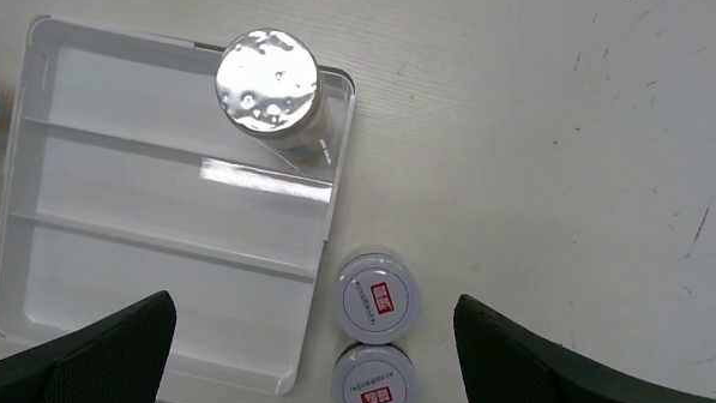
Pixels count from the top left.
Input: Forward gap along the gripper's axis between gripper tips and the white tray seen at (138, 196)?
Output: roughly 21.6 cm
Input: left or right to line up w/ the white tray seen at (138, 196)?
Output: left
